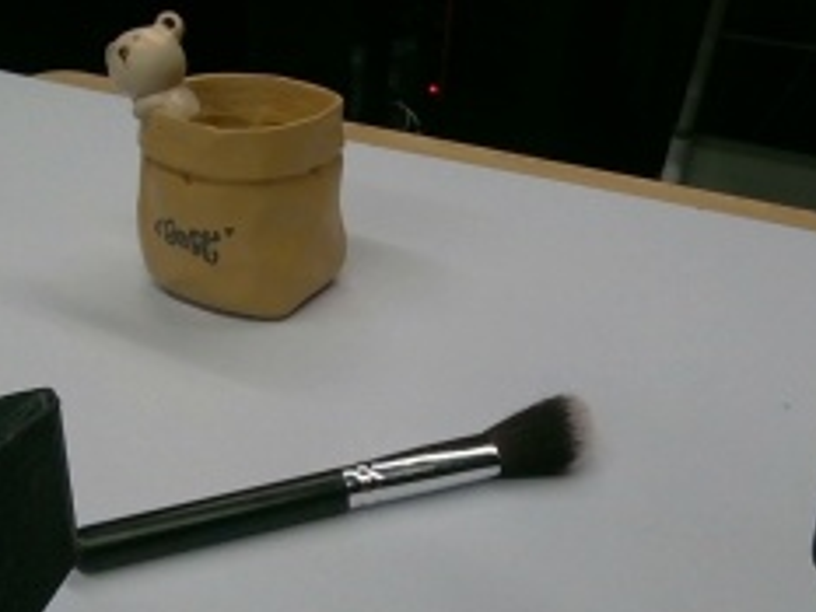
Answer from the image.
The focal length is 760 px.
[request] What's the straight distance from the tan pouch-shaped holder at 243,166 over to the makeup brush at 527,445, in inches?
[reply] approximately 5.4 inches
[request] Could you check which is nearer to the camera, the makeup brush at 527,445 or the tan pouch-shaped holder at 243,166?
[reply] the makeup brush
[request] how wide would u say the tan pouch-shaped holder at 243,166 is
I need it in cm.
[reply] approximately 7.5 centimeters
